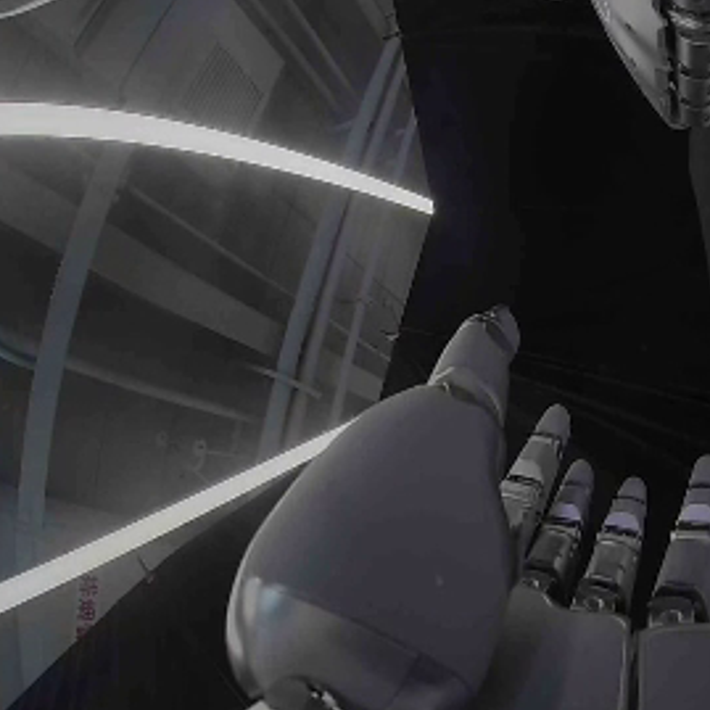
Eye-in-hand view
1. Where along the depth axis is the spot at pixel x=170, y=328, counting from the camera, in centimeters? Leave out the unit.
213.5
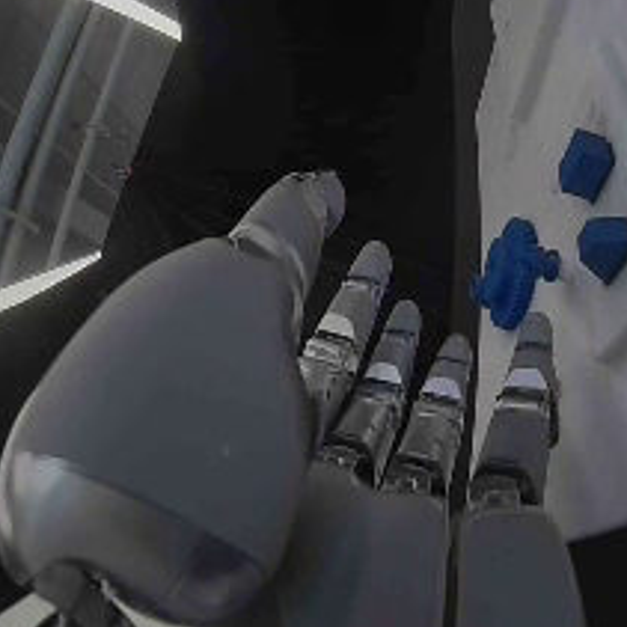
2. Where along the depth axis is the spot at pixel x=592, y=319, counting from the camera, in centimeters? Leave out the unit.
13.1
